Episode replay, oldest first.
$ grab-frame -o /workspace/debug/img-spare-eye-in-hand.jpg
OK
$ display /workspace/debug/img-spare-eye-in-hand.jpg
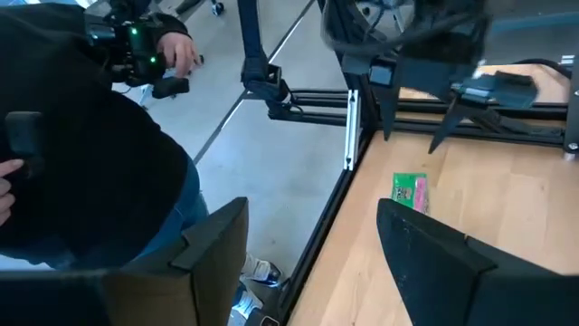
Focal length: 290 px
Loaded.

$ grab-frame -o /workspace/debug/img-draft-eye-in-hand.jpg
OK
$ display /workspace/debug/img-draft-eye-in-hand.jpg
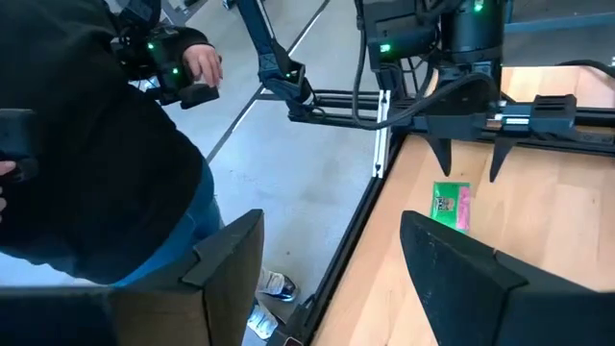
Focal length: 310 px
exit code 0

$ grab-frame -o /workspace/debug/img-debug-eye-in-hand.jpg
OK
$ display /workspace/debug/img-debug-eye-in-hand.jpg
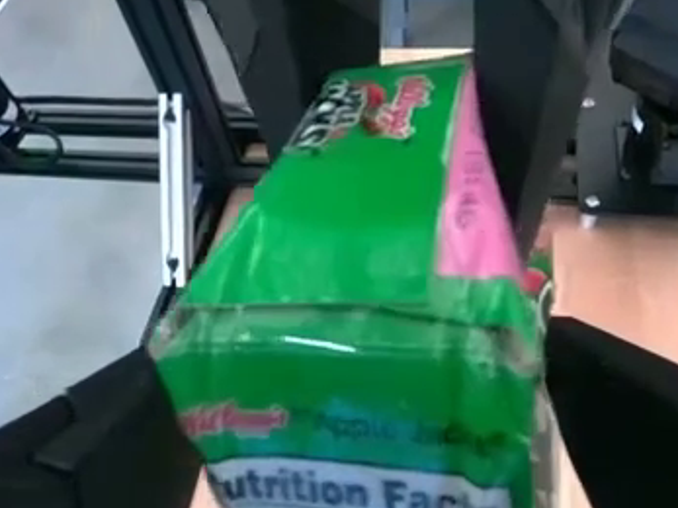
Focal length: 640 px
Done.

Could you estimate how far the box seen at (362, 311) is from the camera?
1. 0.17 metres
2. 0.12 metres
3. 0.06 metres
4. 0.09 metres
3
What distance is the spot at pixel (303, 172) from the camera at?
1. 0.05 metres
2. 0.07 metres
2
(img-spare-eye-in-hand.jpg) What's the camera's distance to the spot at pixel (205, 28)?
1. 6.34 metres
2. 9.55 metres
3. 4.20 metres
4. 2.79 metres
3
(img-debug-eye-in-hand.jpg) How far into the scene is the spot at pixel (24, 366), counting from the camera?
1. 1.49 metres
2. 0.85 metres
1
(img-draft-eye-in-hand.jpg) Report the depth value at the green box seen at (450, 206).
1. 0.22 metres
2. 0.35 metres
2
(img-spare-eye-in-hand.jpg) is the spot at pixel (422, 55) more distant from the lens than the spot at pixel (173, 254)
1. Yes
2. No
1
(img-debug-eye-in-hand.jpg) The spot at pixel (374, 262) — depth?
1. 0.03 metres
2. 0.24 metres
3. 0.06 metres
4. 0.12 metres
3
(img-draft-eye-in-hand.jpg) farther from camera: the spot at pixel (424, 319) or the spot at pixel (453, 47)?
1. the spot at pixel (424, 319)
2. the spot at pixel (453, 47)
1
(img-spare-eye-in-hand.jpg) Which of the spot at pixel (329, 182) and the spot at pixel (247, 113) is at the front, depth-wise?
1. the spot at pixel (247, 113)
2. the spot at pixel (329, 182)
2
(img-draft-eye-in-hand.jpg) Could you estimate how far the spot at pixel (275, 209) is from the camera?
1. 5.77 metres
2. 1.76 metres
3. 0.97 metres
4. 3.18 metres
2
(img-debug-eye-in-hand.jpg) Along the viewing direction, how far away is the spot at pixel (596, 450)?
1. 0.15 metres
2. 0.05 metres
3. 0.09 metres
3
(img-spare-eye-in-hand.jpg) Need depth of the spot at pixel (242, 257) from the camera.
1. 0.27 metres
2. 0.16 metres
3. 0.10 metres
3
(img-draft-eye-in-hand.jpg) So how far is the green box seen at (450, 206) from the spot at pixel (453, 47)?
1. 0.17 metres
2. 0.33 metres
1
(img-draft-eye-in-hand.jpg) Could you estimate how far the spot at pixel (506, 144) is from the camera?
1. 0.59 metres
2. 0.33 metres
2
